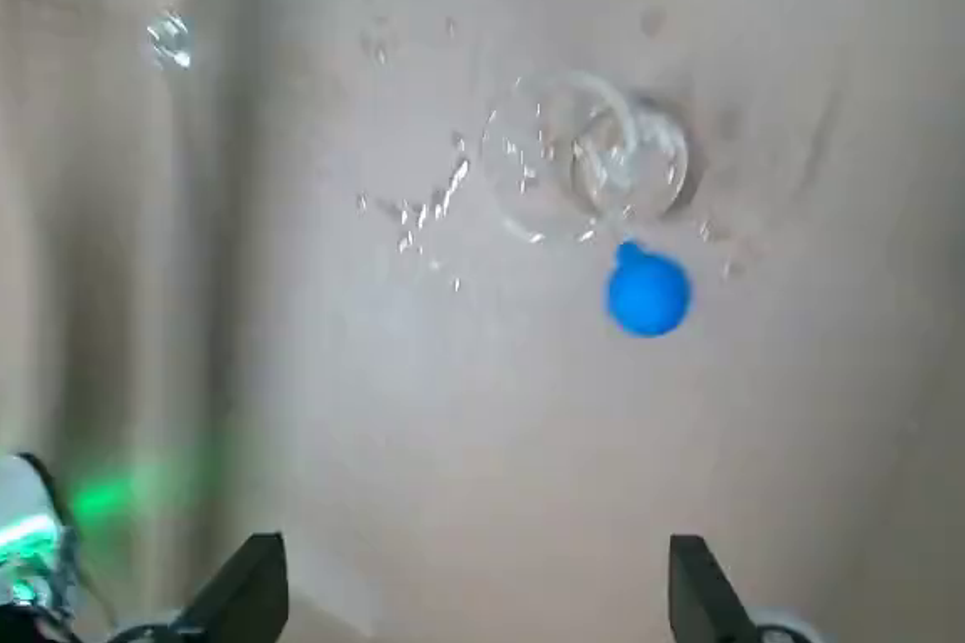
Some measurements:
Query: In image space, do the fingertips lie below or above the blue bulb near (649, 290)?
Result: below
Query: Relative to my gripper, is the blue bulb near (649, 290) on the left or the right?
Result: right
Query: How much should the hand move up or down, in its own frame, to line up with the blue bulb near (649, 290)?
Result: 52 mm up
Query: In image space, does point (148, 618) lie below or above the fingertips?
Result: below
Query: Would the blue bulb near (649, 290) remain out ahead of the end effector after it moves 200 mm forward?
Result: nope
